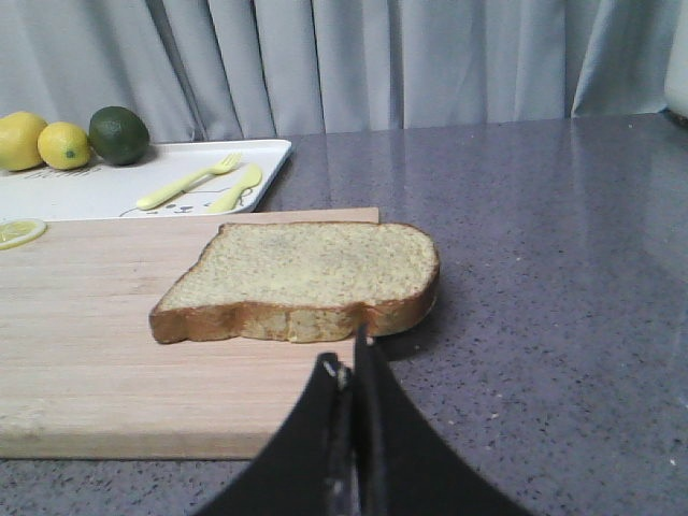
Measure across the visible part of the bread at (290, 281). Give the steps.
Physical size ≈ 13.8 cm
Opposite edges: (175, 282), (436, 280)
Size in the image = √((436 - 175)² + (282 - 280)²) = 261 px
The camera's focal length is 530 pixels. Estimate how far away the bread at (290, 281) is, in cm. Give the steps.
Distance from the camera = focal length × physical size / size in the image = 530 × 13.8 / 261 = 28.0 cm
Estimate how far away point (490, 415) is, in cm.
22.6
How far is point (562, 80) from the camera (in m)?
0.706
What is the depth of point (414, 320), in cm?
25.9
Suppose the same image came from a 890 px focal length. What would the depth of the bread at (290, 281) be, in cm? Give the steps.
Distance from the camera = focal length × physical size / size in the image = 890 × 13.8 / 261 = 47.1 cm
